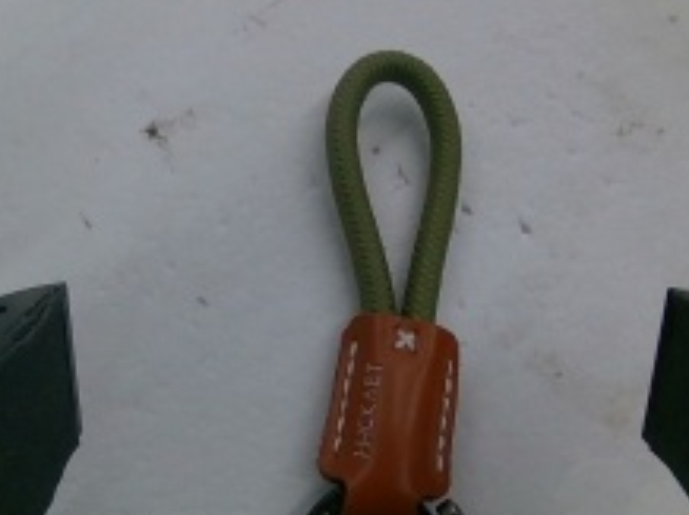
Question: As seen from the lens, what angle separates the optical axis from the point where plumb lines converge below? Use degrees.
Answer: 25

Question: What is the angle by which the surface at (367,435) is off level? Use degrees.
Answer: 16

